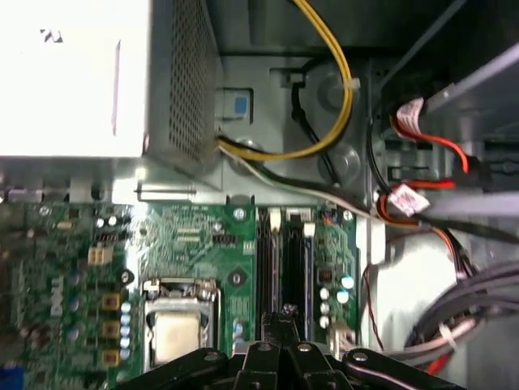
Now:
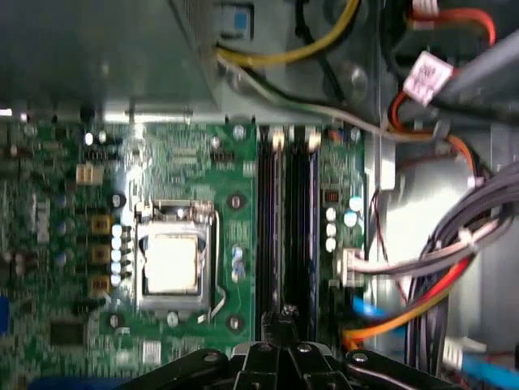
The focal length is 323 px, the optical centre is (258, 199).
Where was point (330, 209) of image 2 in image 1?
[323, 289]
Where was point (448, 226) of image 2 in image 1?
[430, 320]
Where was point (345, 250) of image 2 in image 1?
[337, 331]
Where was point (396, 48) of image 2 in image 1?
[384, 134]
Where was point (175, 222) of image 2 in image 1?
[180, 298]
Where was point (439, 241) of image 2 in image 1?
[421, 334]
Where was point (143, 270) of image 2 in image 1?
[150, 343]
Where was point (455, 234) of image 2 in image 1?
[436, 329]
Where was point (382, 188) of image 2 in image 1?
[373, 263]
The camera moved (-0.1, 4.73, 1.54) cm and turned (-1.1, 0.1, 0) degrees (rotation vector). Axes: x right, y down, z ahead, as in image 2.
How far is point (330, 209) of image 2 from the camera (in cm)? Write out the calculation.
In image 1: (323, 289)
Lens distortion: small
Without the rotation = (323, 289) rotated by (1.1, -0.1, 0) degrees = (322, 282)
Parallax in y = 282 - 209 = 73 px
Pixels from centre = 282 - 199 = 83 px
Depth = (focal length · move down - pixels from centre · move ahead) / parallax = (323 · 4.73 - 83 · 1.54) / 73 = (1527.79 - 127.82) / 73 = 1399.97 / 73 = 19.2 cm
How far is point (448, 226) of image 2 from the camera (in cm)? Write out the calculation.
In image 1: (430, 320)
Lens distortion: small
Without the rotation = (430, 320) rotated by (1.1, -0.1, 0) degrees = (428, 313)
Parallax in y = 313 - 226 = 87 px
Pixels from centre = 313 - 199 = 114 px
Depth = (focal length · move down - pixels from centre · move ahead) / parallax = (323 · 4.73 - 114 · 1.54) / 87 = (1527.79 - 175.56) / 87 = 1352.23 / 87 = 15.5 cm
